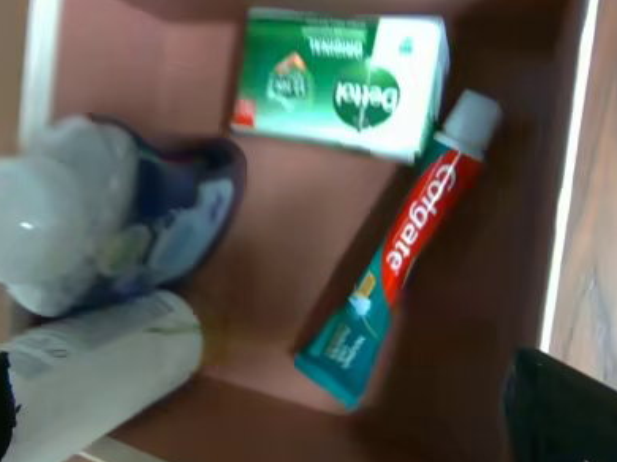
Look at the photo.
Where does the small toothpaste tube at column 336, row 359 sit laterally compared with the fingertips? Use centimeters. Approximately 3.8 cm to the right.
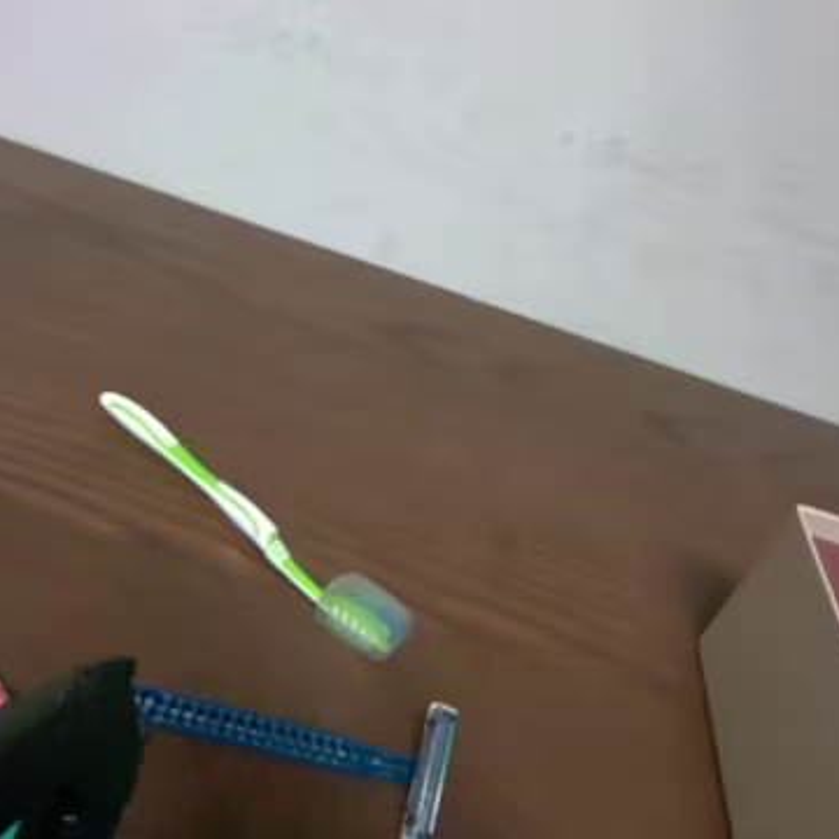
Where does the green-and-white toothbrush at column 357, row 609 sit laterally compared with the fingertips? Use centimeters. Approximately 5.0 cm to the left.
